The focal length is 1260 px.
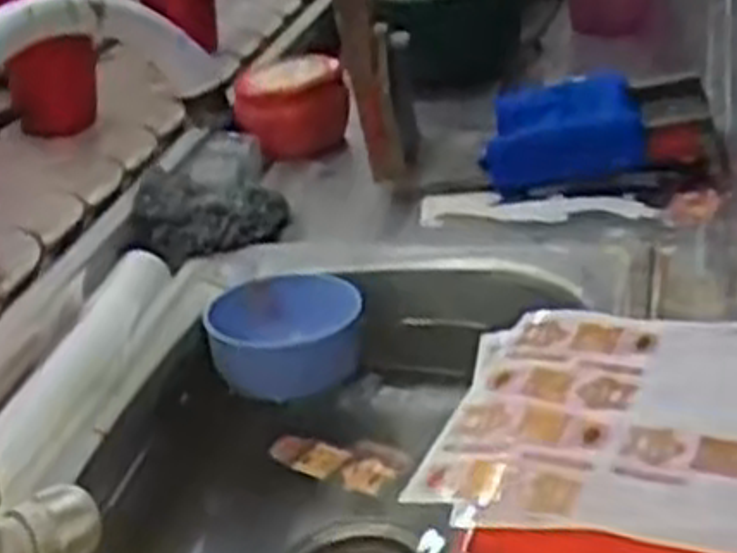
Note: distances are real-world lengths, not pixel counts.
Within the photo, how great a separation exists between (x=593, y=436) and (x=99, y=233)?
449 millimetres

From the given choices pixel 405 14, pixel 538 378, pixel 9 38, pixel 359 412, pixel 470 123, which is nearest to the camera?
pixel 9 38

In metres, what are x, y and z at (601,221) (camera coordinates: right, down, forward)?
(0.181, -0.043, 0.991)

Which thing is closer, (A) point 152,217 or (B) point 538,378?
(B) point 538,378

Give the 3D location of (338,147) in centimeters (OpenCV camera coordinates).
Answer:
(-2.9, -12.2, 119.6)

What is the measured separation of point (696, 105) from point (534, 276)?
0.806 ft

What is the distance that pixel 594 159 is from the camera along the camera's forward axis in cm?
104.5

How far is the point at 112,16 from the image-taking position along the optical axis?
59.0 cm

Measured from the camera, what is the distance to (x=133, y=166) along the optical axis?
1.080 meters

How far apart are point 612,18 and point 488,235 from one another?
64.5cm

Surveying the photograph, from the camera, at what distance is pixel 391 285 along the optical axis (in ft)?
3.154

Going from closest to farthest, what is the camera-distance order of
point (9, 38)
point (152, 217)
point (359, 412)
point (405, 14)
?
point (9, 38) < point (359, 412) < point (152, 217) < point (405, 14)

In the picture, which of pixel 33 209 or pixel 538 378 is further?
pixel 33 209

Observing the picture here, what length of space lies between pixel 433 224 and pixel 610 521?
0.429 metres

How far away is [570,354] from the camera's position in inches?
30.28

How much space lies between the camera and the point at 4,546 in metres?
0.603

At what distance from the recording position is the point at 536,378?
0.756 meters

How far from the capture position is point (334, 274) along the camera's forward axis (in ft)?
3.080

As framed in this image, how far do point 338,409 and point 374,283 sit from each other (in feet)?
0.401

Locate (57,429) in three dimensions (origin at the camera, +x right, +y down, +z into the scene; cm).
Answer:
(-19.4, 9.6, 78.1)

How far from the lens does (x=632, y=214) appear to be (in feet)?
3.238

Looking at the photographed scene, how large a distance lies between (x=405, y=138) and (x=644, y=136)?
19.5cm

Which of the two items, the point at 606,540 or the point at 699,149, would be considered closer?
the point at 606,540
